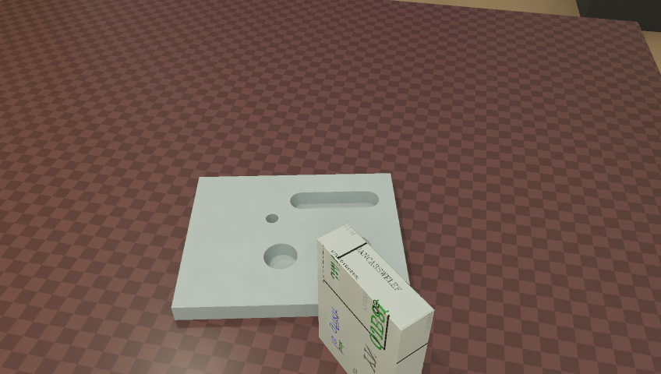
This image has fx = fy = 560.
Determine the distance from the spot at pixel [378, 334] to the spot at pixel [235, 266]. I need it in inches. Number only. 6
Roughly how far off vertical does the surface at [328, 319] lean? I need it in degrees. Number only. 0
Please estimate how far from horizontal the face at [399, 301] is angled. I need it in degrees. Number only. 0
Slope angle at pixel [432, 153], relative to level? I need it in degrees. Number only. 0
